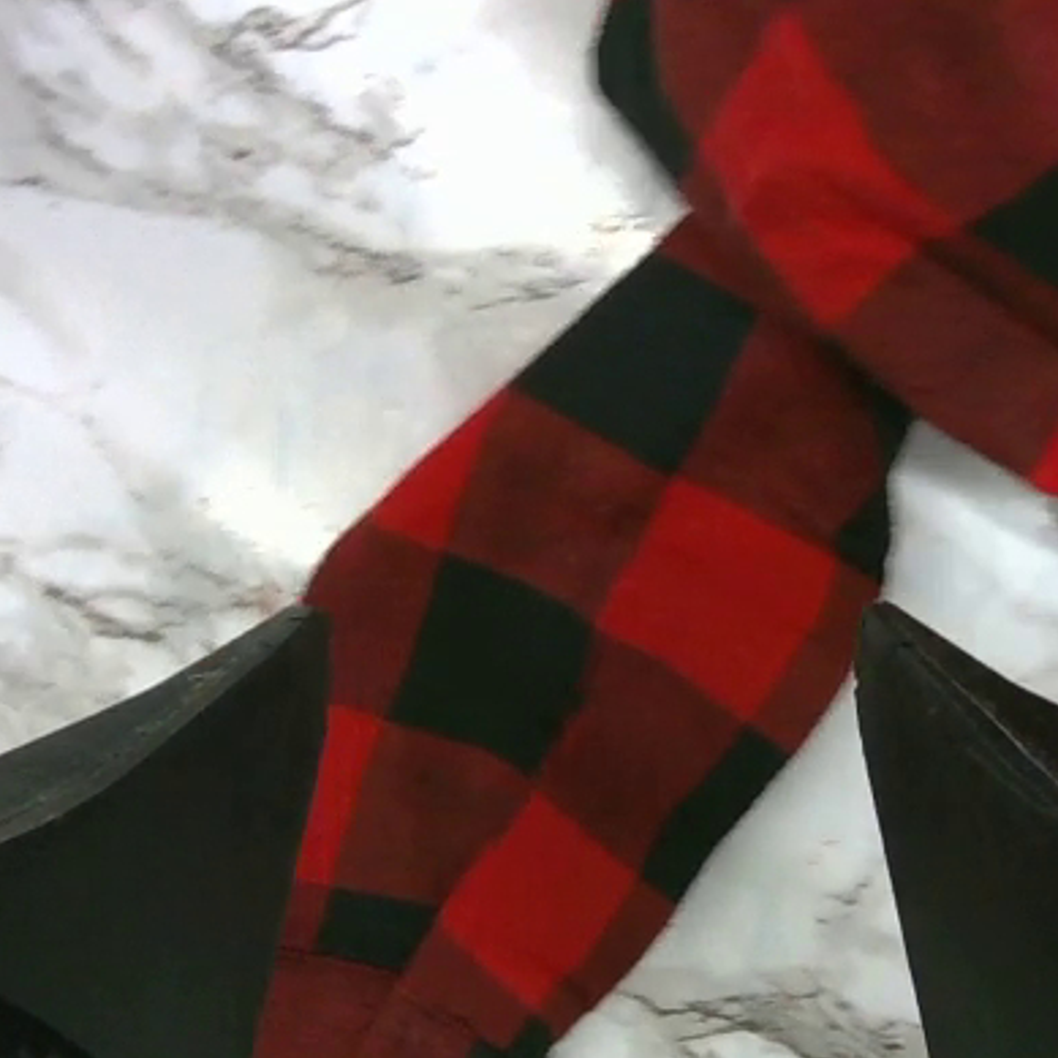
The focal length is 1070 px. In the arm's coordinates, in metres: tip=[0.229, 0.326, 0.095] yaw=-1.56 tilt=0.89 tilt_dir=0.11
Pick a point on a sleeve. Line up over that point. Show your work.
Sleeve: pixel (594, 596)
Spot straight below the gripper: (642, 594)
Error right in the image ≈ -0.010 m
Error up in the image ≈ -0.001 m
Image right, in the arm's axes = (cos(yaw), sin(yaw)) = (cos(-1.56), sin(-1.56)) = (0.011, -1.000)
Image up, in the arm's axes = (-sin(yaw), cos(yaw)) = (1.000, 0.011)
Move = error right × image right + error up × image up = -0.010 × (0.011, -1.000) + (-0.001) × (1.000, 0.011) = (-0.001, 0.010) m
Goal = tip + move = (0.229, 0.326) + (-0.001, 0.010) = (0.228, 0.336) m
Length of the move = √((-0.001)² + 0.010²) = 0.010 m
Lined up to begin with (within 0.02 m)? 0.010 < 0.02, so yes
